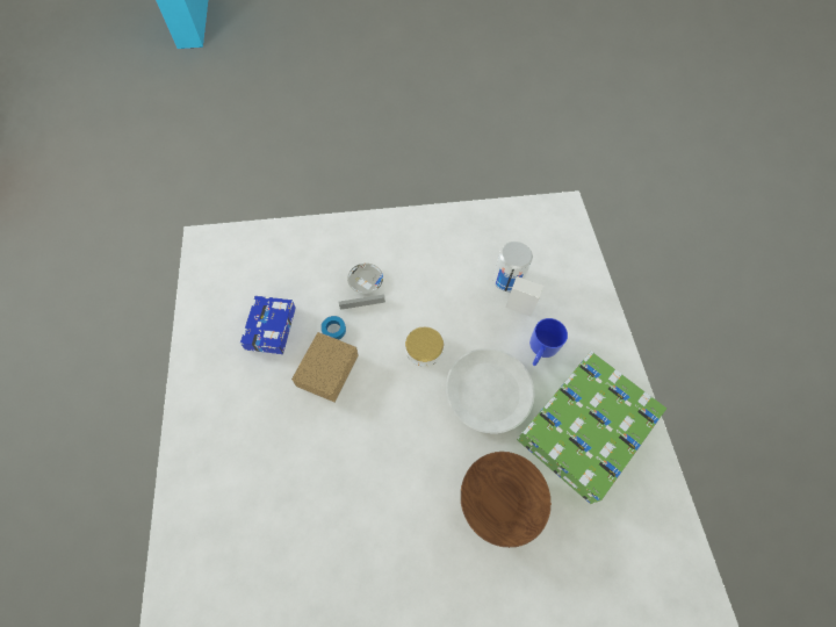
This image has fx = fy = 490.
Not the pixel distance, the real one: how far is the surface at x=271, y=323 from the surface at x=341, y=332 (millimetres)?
156

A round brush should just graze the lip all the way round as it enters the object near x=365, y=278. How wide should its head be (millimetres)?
80

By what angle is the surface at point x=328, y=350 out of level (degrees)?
0

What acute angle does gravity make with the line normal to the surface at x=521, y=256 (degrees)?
0

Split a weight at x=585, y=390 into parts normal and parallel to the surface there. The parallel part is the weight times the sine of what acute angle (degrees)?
0

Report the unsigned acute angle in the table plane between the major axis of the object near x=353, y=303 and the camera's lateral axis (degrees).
11

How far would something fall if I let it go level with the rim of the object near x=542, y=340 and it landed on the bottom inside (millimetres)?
56

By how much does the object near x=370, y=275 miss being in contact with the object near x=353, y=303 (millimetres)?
15

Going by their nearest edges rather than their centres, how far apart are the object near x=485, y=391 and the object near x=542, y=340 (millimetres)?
16

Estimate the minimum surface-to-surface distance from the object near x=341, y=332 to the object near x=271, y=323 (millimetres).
72

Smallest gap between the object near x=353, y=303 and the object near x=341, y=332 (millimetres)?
26

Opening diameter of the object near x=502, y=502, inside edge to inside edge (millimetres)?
164

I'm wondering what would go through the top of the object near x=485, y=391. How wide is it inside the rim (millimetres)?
182

